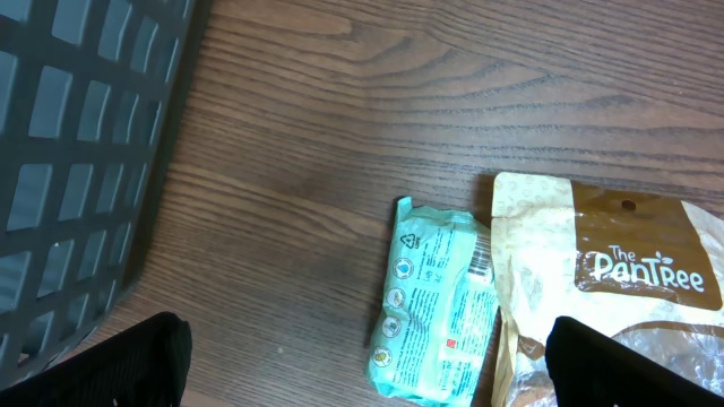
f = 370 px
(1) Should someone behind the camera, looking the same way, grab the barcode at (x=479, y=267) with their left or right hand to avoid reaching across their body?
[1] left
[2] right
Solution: 2
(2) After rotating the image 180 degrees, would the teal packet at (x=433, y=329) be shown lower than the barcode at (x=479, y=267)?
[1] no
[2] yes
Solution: 1
